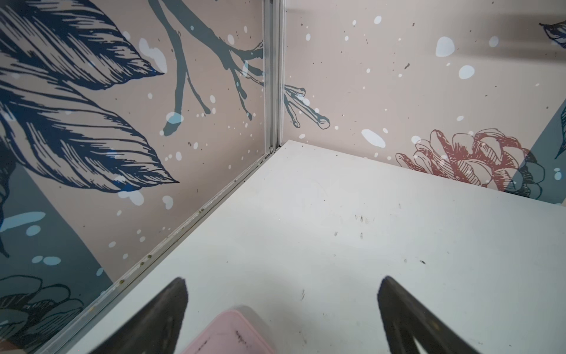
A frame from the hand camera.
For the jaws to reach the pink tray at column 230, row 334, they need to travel 5 centimeters left, 11 centimeters down and 4 centimeters forward.
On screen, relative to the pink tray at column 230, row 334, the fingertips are higher.
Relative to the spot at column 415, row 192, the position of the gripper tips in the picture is lower.
